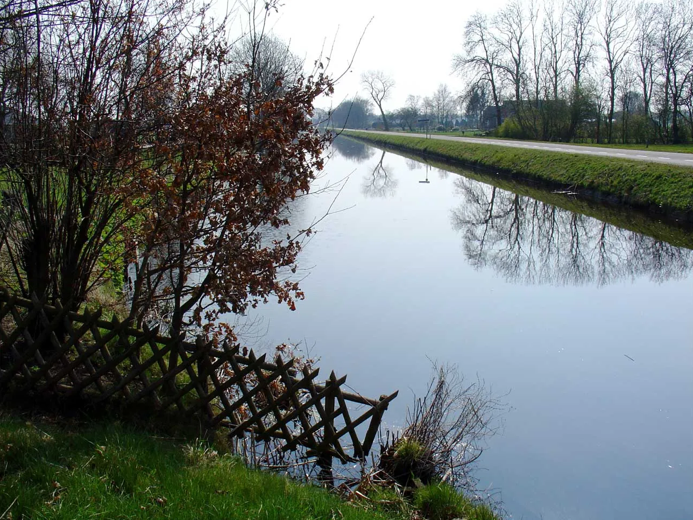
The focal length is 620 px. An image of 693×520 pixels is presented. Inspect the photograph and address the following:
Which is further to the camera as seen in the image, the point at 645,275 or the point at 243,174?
the point at 645,275

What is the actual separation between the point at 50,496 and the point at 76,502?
17 cm

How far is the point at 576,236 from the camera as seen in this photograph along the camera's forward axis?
55.8 feet

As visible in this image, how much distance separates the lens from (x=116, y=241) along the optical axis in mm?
6362

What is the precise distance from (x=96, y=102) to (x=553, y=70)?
57.7 metres

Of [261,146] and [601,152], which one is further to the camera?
[601,152]

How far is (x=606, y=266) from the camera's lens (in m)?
13.8

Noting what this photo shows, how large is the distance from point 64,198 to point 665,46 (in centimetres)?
4544

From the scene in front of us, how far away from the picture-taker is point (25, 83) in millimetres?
5633

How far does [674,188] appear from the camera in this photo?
62.1 ft

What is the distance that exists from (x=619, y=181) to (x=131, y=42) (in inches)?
787

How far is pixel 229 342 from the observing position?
6547 mm

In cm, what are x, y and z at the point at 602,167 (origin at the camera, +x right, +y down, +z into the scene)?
(987, -356, 2403)

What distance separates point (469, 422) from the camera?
253 inches

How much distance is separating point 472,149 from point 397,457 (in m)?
38.6

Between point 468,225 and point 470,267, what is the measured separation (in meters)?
5.90

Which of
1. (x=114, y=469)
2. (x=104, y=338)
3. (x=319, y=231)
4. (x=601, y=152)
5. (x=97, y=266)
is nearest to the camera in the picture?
(x=114, y=469)

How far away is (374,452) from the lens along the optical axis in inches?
234

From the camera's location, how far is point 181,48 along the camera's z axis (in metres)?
6.19

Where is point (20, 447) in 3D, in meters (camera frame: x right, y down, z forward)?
(-2.12, 1.22, 4.06)

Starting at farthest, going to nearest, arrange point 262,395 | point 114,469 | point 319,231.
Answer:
point 319,231, point 262,395, point 114,469

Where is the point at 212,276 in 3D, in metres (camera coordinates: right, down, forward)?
(-1.18, 0.15, 5.50)
